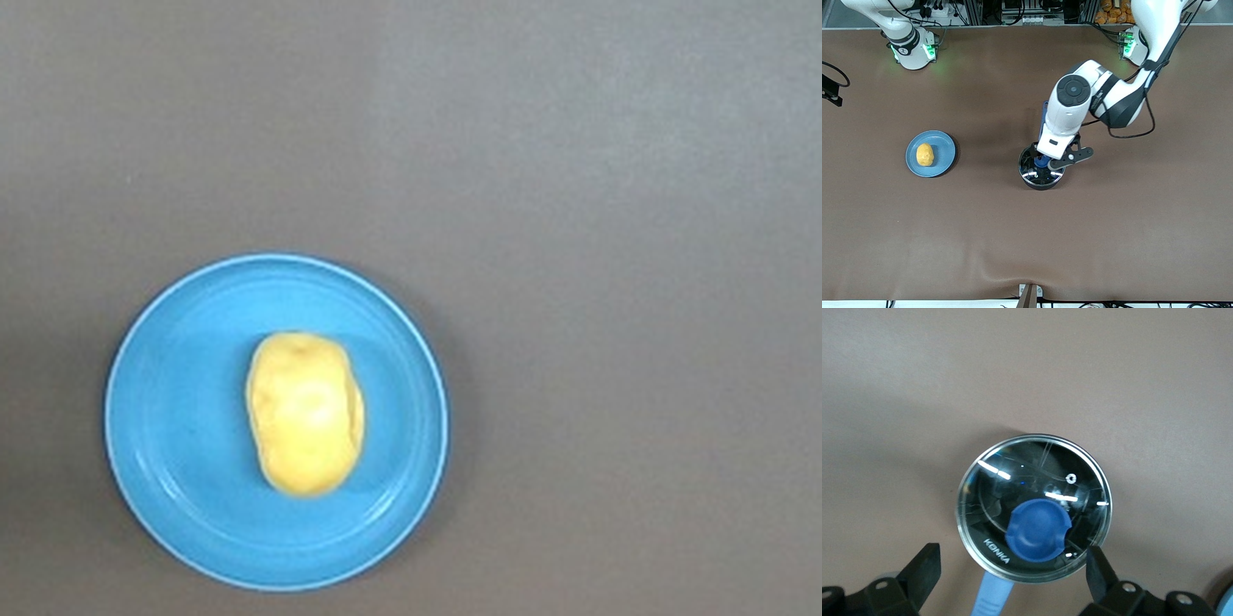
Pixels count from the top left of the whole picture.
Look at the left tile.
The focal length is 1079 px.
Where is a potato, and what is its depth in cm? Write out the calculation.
Position in the image: (303, 412)
Endpoints: (305, 334), (305, 495)
Apparent span = 495 - 334 = 161 px
Physical span ≈ 9.0 cm
Distance = focal length · physical span / apparent span = 1079 · 9.0 / 161 = 60.3 cm
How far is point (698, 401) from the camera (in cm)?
62.9
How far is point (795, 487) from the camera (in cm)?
63.6
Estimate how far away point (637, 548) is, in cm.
64.6
